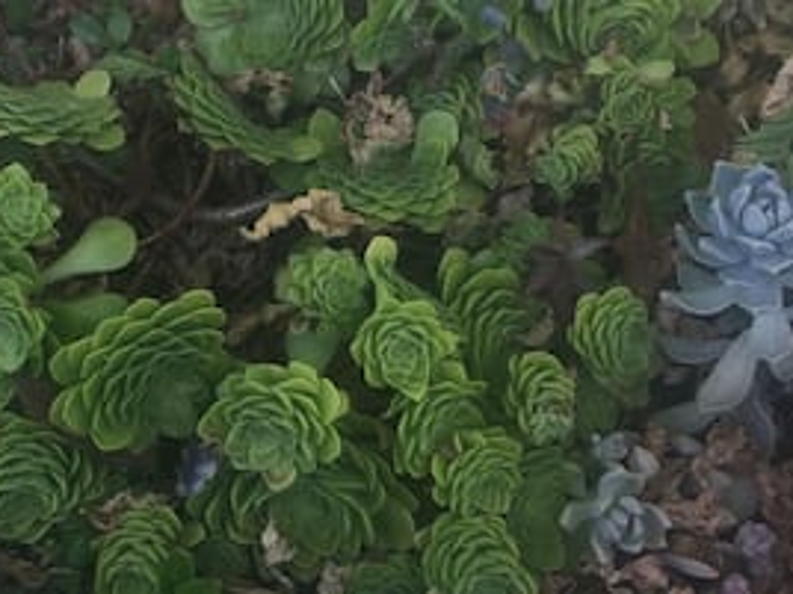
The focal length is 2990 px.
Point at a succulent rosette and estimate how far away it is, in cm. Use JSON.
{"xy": [276, 421], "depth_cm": 91.9}
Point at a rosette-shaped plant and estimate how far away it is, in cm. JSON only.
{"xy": [761, 273], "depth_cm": 96.2}
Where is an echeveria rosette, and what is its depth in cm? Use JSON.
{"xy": [143, 373], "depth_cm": 93.3}
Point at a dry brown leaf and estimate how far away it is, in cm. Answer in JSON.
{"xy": [309, 214], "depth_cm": 95.9}
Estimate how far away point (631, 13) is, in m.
0.958
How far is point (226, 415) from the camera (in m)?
0.929
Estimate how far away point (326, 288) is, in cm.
94.2
